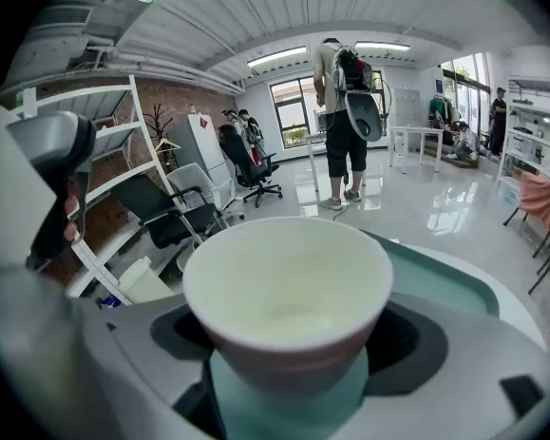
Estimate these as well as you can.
Is the spot at pixel [341, 156] more distant from the camera than 0.8 m? (yes/no)
Yes.
Is the spot at pixel [293, 118] more distant from the camera than 7.3 m? (yes/no)
No.
Is the spot at pixel [323, 195] more distant from the camera than 3 m? (yes/no)
No.
